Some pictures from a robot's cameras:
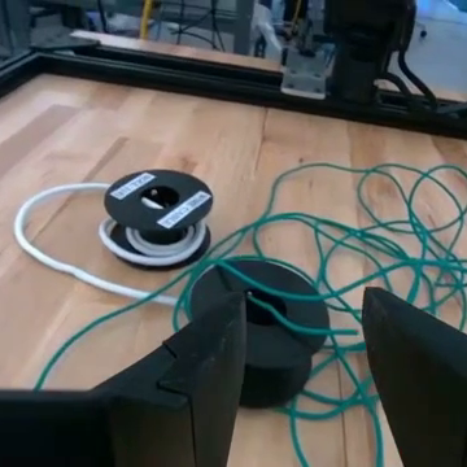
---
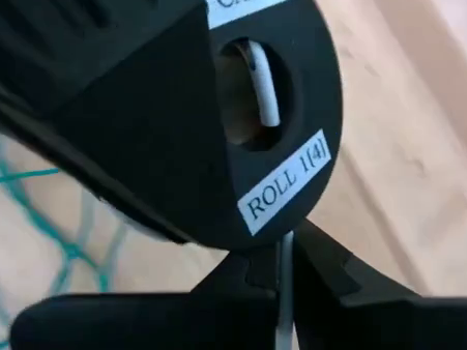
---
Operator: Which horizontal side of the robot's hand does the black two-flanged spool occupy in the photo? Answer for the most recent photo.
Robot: left
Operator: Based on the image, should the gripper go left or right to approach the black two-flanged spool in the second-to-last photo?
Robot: left
